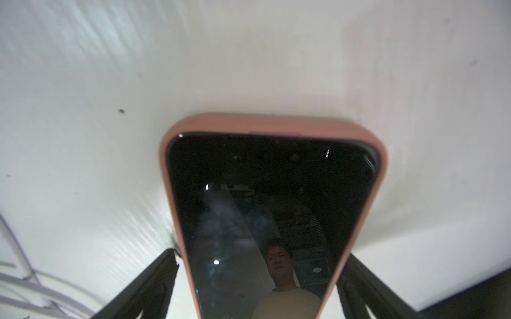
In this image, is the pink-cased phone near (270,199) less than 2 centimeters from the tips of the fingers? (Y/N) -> N
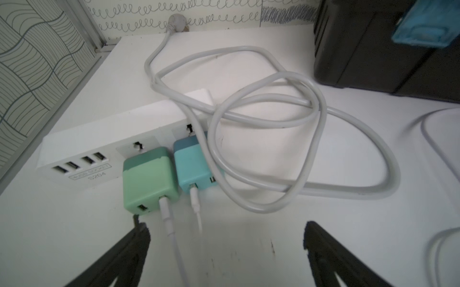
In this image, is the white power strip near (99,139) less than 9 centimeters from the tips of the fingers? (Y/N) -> N
